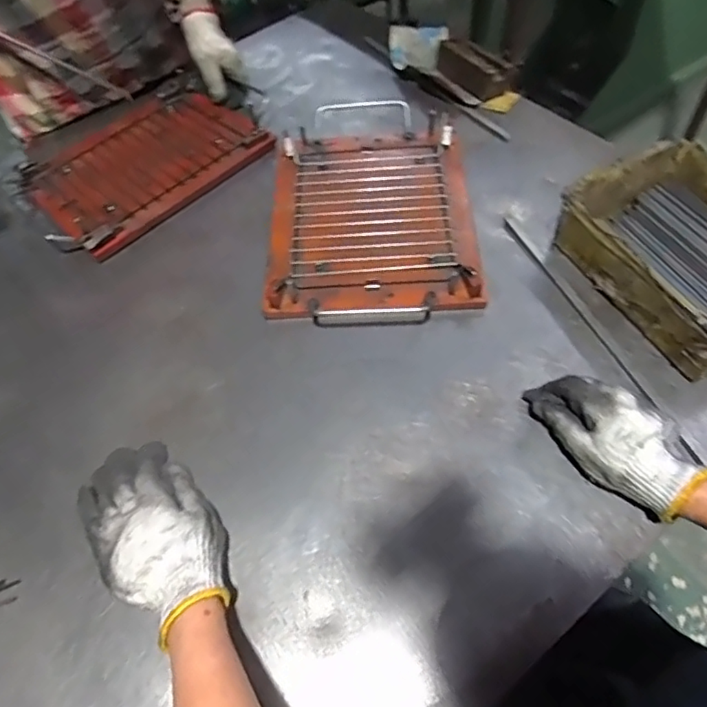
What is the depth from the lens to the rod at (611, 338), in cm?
58.6
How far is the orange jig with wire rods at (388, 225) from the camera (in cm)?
68.6
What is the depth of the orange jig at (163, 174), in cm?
78.5
